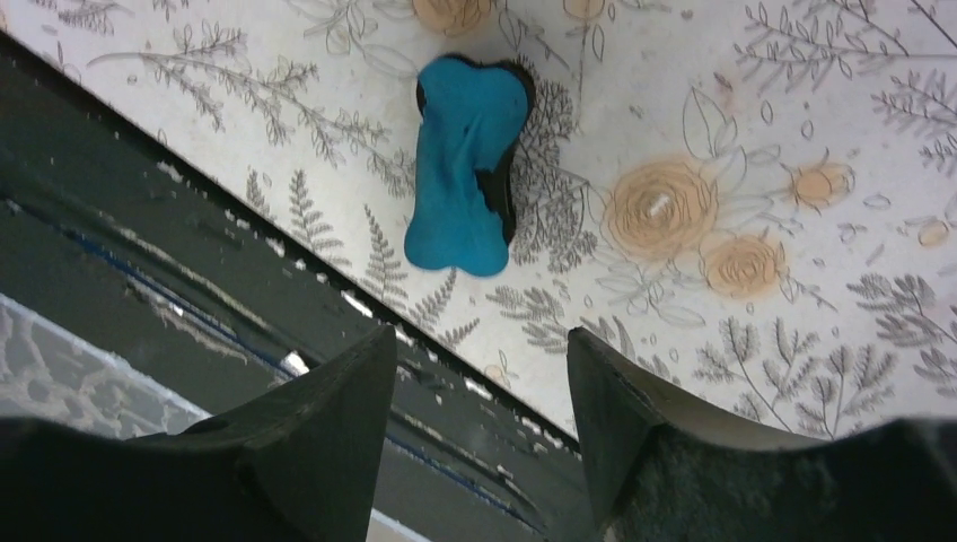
1. How far must the end effector move forward until its tips are level with the bone-shaped blue eraser? In centimetres, please. Return JSON.
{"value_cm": 4.8}
2. Is the bone-shaped blue eraser left or right of the gripper, and by how much? In centimetres, please. Return JSON. Positive means right.
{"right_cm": -0.5}
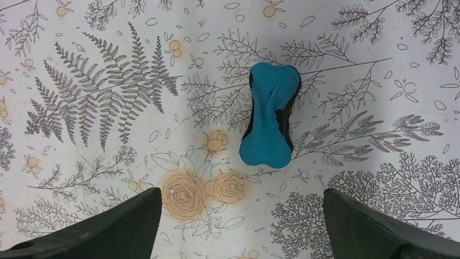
3. How far must the end effector move forward until its tips are level with the blue eraser? In centimetres, please. Return JSON.
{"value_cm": 6.8}
4. Is the blue eraser left or right of the gripper, and by how much? In centimetres, please. Return JSON. Use signs: + is right.
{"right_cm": 1.9}
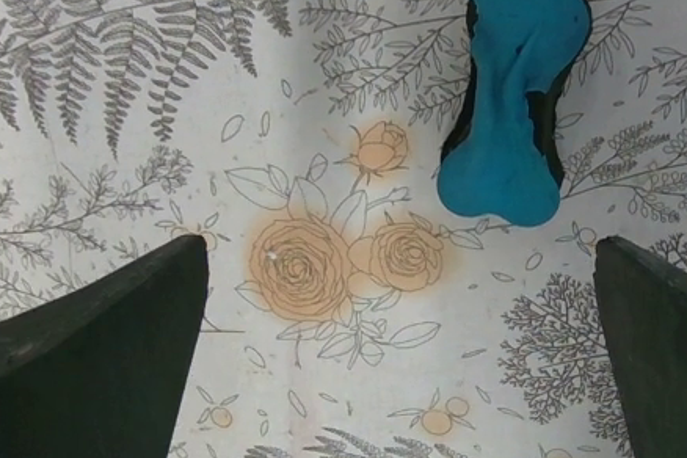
5. How far must the end effector move forward until its tips are level with the blue eraser? In centimetres, please. Return JSON.
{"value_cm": 5.9}
6. Is the blue eraser left or right of the gripper, and by how much? In centimetres, please. Return JSON. Use signs: + is right.
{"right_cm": 3.1}
